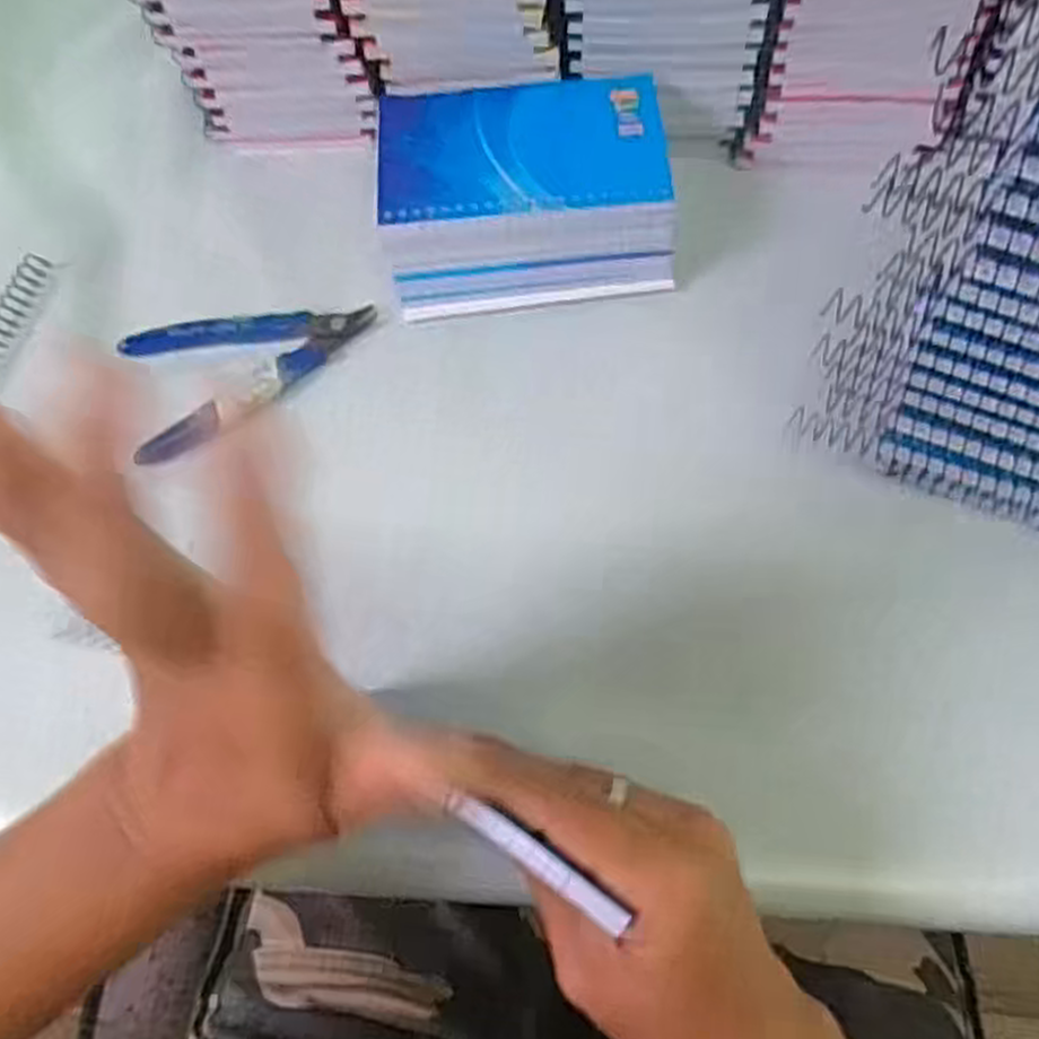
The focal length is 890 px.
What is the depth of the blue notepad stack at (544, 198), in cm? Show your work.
Opposite edges: (376, 198), (675, 198)
True span parallel to the image plane: about 14.1 cm
Span in the image = 675 - 376 = 299 px
Distance = focal length * true span / span in the image = 890 * 14.1 / 299 = 42.0 cm
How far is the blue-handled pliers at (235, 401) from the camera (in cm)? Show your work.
Opposite edges: (118, 351), (375, 305)
True span parallel to the image plane: about 12.2 cm
Span in the image = sqrt((375 - 118)^2 + (351 - 305)^2) = 261 px
Distance = focal length * true span / span in the image = 890 * 12.2 / 261 = 41.6 cm
